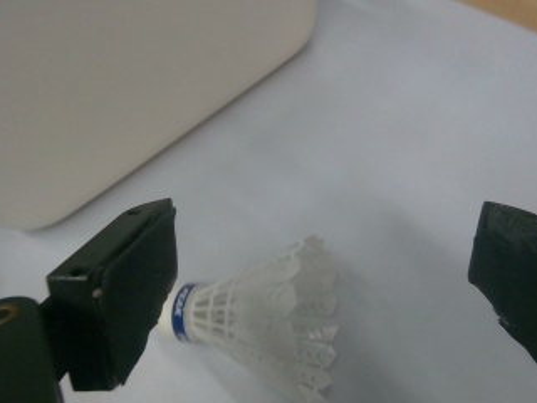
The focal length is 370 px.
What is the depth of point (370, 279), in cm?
18.2
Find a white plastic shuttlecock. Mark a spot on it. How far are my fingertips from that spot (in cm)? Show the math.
Where the fingertips would meet: at (315, 222), depth ≈ 11.2 cm
White plastic shuttlecock: at (260, 314), depth ≈ 12.6 cm
Forward = object depth - fingertip depth = 12.6 - 11.2 = 1.4 cm
Right of the fingertips ≈ -1.8 cm
Down from the fingertips ≈ 3.3 cm
Total distance = √(forward² + right² + down²) = √(1.4² + (-1.8)² + 3.3²) = 4.0 cm
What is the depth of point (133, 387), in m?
0.164
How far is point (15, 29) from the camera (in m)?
0.126
